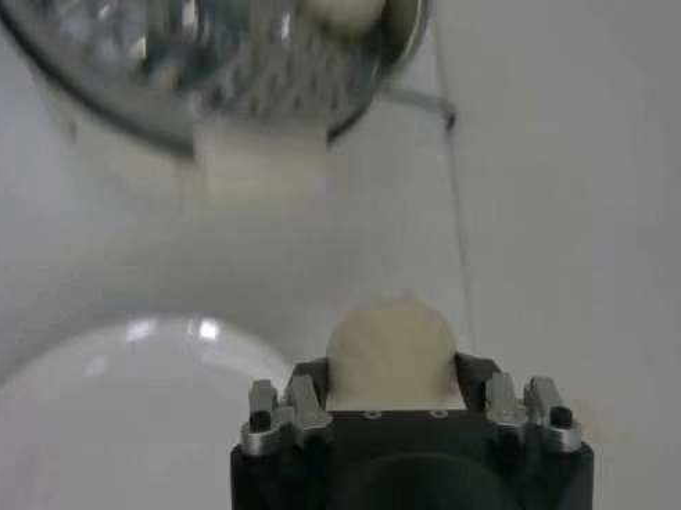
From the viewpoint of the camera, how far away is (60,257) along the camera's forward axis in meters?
0.426

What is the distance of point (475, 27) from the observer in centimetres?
68.2

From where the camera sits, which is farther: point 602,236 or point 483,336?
point 602,236

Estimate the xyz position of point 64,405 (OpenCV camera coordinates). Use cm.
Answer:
(-23.2, 12.7, 39.8)

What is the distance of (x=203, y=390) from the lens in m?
0.442

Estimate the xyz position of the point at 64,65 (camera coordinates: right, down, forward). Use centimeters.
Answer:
(-16.0, -11.0, 27.8)

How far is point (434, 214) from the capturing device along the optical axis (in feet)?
1.946

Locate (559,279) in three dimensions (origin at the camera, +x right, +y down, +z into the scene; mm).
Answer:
(326, 36, 655)

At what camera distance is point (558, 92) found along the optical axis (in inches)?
29.09

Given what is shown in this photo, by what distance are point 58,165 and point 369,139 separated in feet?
1.093

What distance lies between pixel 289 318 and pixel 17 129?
0.304 metres

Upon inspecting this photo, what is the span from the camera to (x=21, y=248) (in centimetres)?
41.6

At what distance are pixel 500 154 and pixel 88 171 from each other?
0.520 m

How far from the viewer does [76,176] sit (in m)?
0.444

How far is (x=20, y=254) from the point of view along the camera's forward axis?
0.415 meters

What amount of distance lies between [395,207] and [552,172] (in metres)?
0.297

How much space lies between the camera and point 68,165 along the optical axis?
1.455 feet

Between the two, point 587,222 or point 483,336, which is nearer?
point 483,336

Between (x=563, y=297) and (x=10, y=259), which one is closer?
(x=10, y=259)

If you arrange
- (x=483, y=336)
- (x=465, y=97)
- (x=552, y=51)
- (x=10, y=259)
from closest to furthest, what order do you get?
(x=10, y=259), (x=483, y=336), (x=465, y=97), (x=552, y=51)

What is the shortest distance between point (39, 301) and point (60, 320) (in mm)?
24

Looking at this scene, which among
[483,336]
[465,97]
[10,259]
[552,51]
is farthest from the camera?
[552,51]

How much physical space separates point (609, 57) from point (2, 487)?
3.290ft
